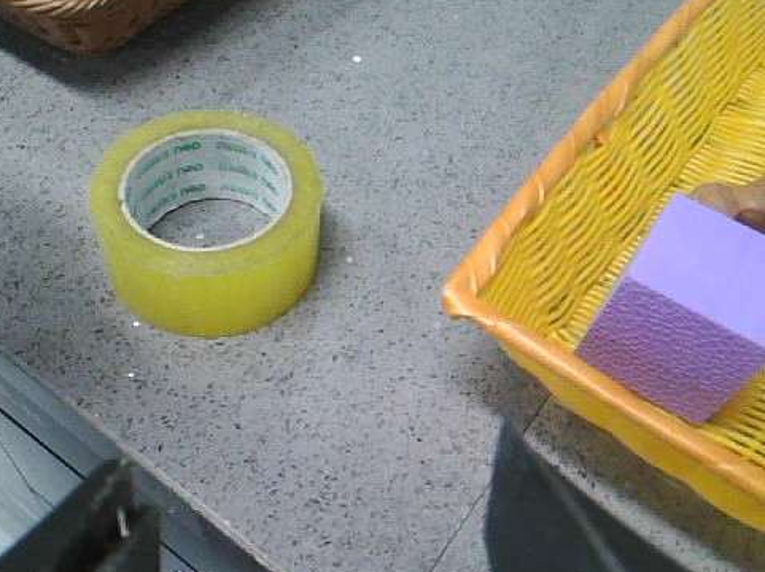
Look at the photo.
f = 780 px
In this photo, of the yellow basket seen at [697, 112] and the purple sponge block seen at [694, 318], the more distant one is the yellow basket.
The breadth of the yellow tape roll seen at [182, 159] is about 10 cm.
